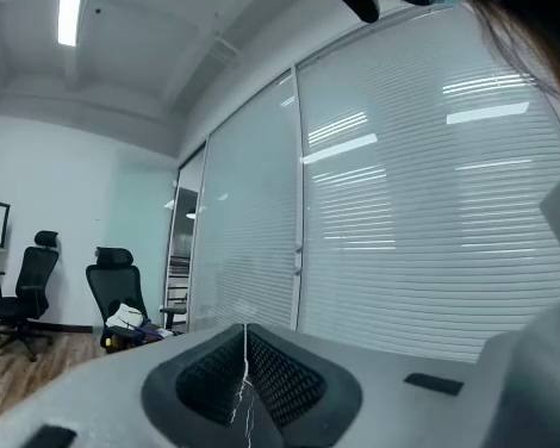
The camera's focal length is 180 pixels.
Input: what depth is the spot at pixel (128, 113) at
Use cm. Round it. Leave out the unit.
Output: 184
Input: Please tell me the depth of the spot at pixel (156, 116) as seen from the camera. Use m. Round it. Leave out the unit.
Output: 2.19
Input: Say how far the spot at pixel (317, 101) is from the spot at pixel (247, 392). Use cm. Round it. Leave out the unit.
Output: 131
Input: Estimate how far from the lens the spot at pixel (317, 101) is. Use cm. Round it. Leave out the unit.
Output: 90
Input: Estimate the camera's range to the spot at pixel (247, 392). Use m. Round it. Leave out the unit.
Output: 0.40
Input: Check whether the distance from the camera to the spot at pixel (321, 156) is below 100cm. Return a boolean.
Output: True
